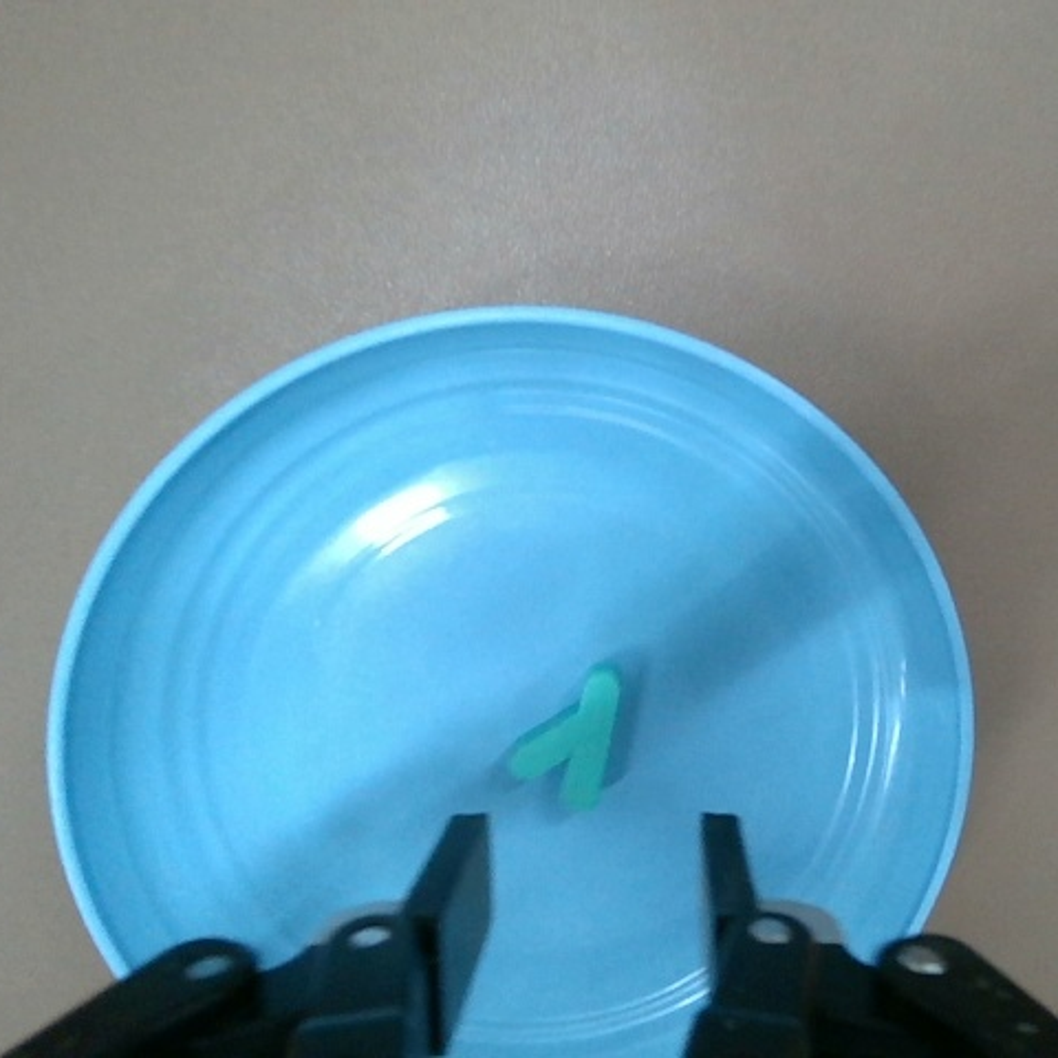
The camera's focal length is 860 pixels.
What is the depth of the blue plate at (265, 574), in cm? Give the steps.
Real size ≈ 19.2 cm
Edges: (54, 683), (970, 683)
Apparent size = 970 - 54 = 916 px
Distance = focal length · real size / apparent size = 860 · 19.2 / 916 = 18.0 cm
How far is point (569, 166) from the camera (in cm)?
19.2
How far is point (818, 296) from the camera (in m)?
0.202
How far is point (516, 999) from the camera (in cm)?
21.0
